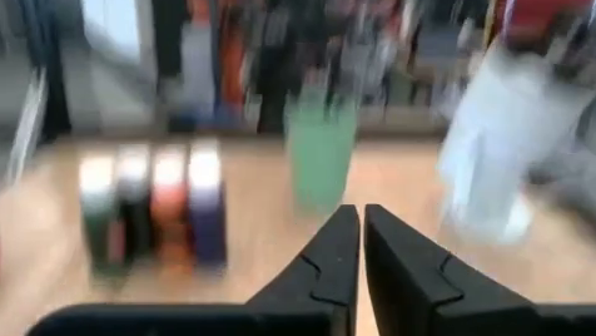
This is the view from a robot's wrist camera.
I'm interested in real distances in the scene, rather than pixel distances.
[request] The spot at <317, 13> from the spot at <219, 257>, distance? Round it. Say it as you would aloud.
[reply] Thirty centimetres.
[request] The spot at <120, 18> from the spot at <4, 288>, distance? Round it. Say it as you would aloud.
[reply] Three hundred ninety-two centimetres.
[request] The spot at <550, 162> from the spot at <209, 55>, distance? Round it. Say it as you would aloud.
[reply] Two hundred forty-six centimetres.
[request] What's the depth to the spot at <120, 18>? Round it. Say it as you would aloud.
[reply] Three hundred seventy-four centimetres.
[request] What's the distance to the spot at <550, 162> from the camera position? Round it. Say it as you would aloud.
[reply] Forty centimetres.
